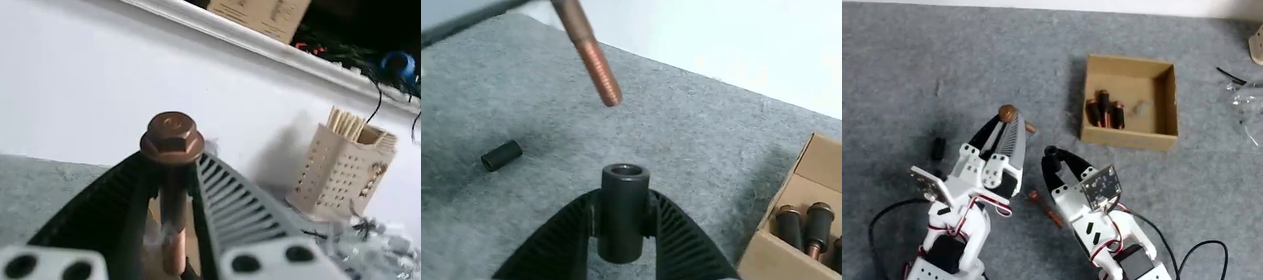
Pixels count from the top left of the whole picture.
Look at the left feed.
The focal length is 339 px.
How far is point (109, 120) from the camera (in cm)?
49.5
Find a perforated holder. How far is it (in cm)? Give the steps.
Location: (341, 172)
Edges: (307, 156), (375, 188)
Span in pixels = √((375 − 307)² + (188 − 156)²) = 75 px
Physical span ≈ 13.8 cm
Depth = focal length × physical span ÷ span in pixels = 339 × 13.8 ÷ 75 = 62.4 cm
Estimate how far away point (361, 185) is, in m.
0.60
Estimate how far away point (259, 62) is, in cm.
57.4
